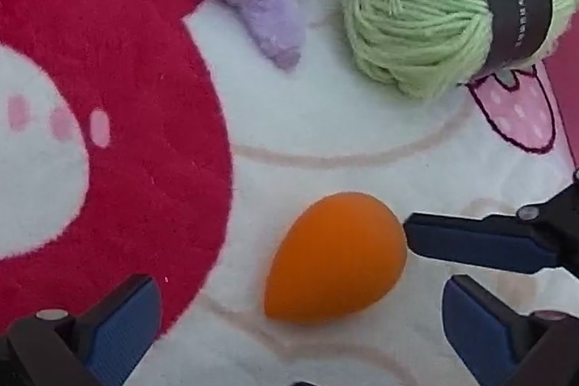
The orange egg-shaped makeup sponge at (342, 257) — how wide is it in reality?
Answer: 4.7 centimeters
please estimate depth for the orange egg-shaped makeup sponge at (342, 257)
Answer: 18.5 centimeters
